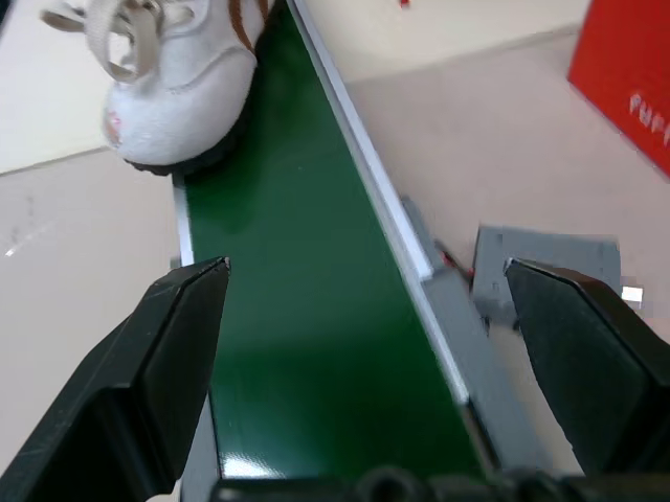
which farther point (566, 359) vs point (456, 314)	Point (456, 314).
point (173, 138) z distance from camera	7 inches.
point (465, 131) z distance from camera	10 inches.
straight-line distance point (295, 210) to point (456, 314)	3 inches.
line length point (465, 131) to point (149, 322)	9 inches.
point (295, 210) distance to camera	7 inches.
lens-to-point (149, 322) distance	3 inches.
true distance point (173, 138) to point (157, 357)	5 inches.
